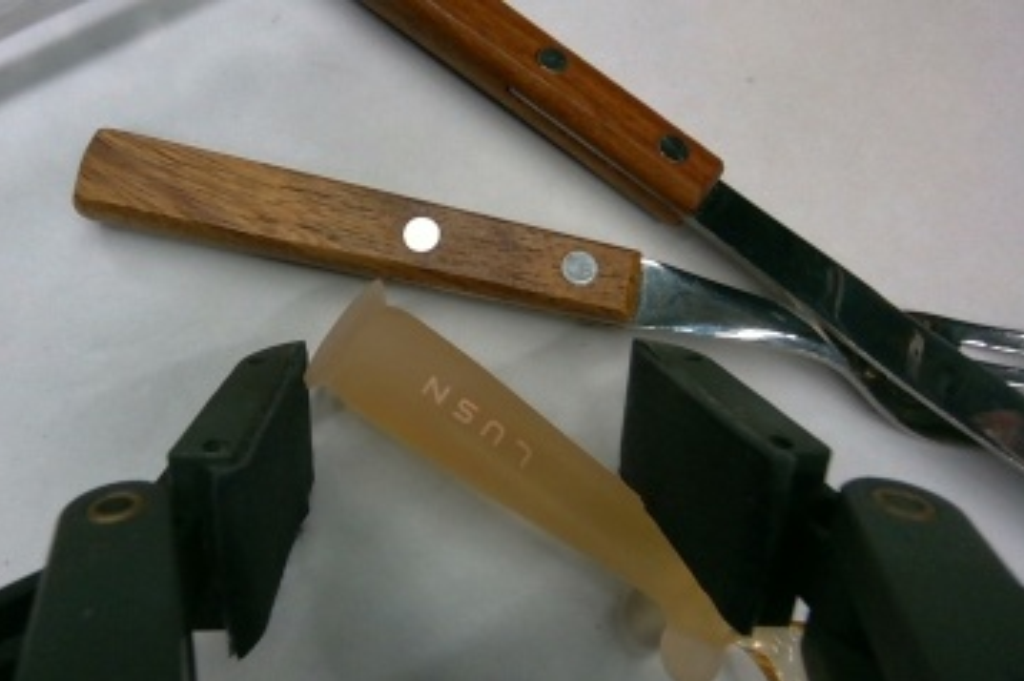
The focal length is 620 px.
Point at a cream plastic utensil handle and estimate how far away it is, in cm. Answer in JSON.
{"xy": [387, 364], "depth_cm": 9.4}
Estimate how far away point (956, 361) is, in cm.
10.5
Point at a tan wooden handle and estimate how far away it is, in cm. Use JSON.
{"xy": [173, 190], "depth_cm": 10.6}
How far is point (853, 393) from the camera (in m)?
0.113
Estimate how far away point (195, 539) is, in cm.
6.4
